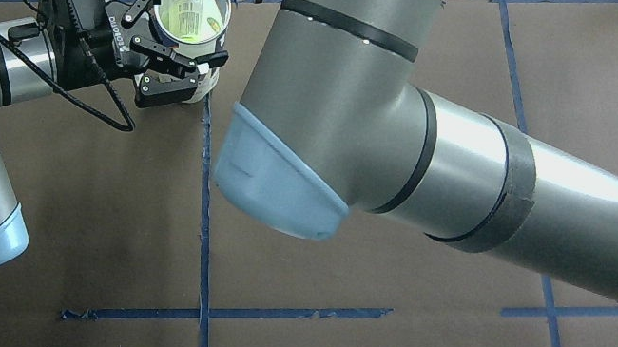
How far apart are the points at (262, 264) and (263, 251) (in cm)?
1.5
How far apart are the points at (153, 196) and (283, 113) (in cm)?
50.9
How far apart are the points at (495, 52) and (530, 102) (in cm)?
7.6
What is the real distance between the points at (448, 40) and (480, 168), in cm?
57.2
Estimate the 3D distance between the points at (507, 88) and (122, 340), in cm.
56.5
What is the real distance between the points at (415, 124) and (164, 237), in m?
0.510
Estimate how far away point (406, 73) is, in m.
0.335
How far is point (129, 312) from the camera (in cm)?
75.8
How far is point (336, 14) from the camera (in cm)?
31.6
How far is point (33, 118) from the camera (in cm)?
83.3
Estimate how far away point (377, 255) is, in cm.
78.4
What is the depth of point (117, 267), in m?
0.772
